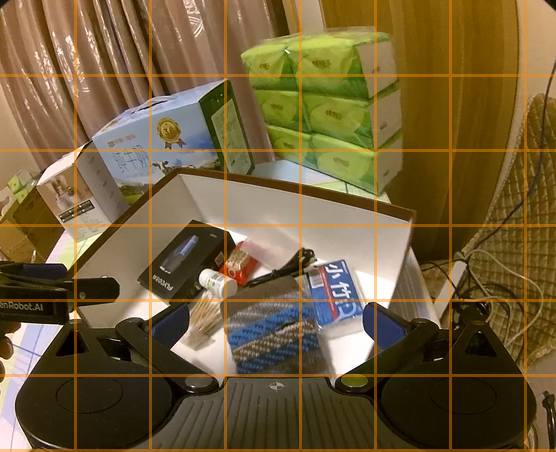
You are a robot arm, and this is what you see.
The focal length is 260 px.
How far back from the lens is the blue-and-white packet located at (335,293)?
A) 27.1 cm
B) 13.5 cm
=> A) 27.1 cm
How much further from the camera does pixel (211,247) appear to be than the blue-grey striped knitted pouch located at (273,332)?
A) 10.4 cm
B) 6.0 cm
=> A) 10.4 cm
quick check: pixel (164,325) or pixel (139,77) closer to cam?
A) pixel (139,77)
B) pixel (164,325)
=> B) pixel (164,325)
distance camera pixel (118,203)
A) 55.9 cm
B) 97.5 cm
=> A) 55.9 cm
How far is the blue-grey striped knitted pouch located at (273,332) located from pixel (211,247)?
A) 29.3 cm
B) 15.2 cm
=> B) 15.2 cm
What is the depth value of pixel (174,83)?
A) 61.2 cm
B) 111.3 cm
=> B) 111.3 cm
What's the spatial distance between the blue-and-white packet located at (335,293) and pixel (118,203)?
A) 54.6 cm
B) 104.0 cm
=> A) 54.6 cm
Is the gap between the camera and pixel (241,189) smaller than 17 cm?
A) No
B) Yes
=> A) No
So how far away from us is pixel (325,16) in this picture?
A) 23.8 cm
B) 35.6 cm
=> B) 35.6 cm
